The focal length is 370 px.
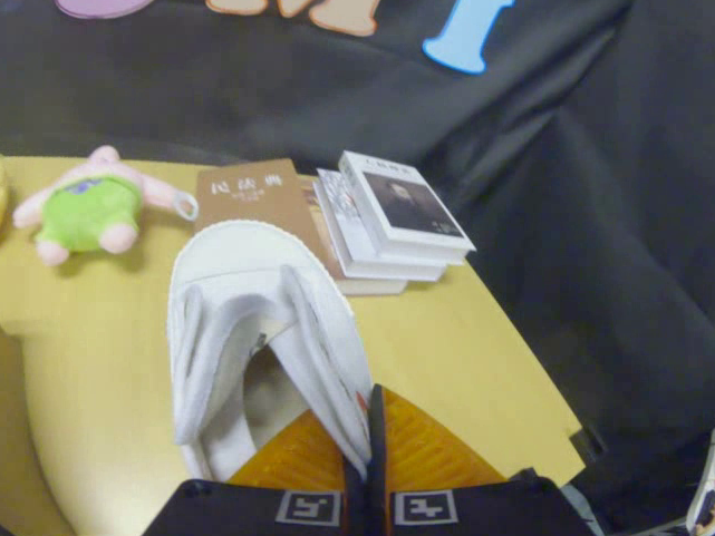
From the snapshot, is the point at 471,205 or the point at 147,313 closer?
the point at 147,313

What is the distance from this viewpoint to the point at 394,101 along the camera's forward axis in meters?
0.78

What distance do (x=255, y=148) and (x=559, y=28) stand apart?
87.1cm

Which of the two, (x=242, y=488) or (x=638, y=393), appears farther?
(x=638, y=393)

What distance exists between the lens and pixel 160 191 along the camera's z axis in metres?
0.44

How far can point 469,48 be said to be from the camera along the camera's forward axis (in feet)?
2.26

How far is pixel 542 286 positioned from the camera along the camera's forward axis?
93.3 cm

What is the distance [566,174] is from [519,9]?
528 mm

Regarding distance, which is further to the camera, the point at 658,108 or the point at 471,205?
the point at 471,205

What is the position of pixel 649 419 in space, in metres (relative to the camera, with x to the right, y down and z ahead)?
(0.743, 0.464, 0.633)

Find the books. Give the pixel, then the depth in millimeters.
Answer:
[392, 223], 516 millimeters

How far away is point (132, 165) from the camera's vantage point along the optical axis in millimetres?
587

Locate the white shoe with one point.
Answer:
[258, 329]

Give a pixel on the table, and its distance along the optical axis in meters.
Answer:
[96, 373], 0.294 meters

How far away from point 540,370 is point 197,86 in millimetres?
914

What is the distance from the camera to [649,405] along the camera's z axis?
0.64m

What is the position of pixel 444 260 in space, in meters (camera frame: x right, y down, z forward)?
(0.133, -0.013, 0.551)

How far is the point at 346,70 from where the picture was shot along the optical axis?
69.6 centimetres

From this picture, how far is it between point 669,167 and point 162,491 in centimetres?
112.5

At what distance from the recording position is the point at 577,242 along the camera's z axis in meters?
0.84

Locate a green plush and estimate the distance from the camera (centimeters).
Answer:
[94,212], 33.9 centimeters
